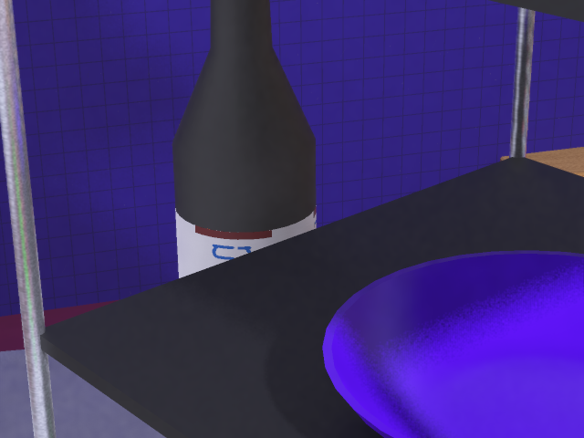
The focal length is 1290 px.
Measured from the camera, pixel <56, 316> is 9.7 ft away.
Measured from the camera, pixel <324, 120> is 9.8 ft away.
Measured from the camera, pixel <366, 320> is 1.5 ft away.
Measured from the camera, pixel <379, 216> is 2.0 ft away.
